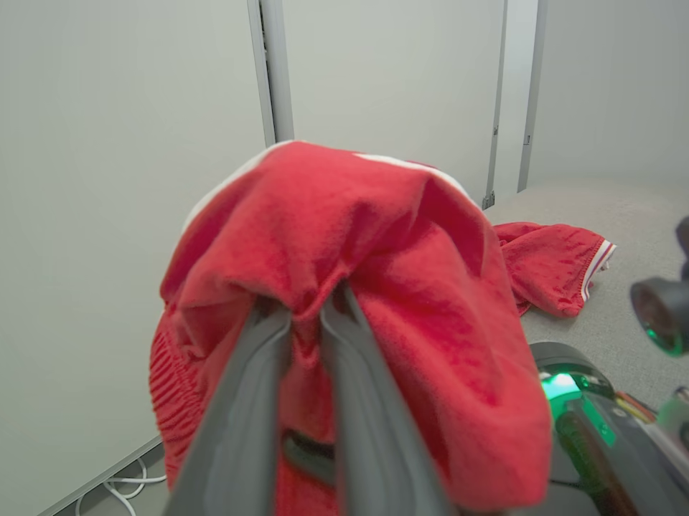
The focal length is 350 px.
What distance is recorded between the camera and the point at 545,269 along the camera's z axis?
1.567 ft

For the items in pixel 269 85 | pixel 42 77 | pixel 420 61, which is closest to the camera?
pixel 42 77

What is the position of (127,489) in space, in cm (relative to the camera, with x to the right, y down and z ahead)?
(-41.8, 45.0, 64.2)

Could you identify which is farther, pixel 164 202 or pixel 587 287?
pixel 164 202

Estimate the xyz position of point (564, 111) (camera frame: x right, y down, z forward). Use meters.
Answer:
(0.756, -0.506, 1.235)

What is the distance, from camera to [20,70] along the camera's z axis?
389 mm

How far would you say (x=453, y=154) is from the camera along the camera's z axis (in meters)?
1.252

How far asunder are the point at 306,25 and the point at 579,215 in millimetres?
703

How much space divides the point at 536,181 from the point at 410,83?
0.722 m

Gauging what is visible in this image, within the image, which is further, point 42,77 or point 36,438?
point 36,438

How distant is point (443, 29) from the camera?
1.010 metres

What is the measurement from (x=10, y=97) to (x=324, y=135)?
0.561 m

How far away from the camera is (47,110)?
0.420 m

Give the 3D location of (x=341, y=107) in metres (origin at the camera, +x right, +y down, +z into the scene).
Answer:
(-0.006, -0.354, 0.815)

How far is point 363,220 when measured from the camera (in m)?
0.092

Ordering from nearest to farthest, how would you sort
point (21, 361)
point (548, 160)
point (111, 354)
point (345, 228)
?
point (345, 228), point (21, 361), point (111, 354), point (548, 160)

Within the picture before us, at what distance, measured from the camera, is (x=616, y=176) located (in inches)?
46.57

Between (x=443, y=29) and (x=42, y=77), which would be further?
(x=443, y=29)

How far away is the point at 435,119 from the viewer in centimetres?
110.9

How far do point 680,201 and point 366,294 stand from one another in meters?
1.088

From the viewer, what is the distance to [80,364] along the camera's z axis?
0.530 meters

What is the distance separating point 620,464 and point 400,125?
99.6cm

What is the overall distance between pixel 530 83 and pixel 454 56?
0.376 m
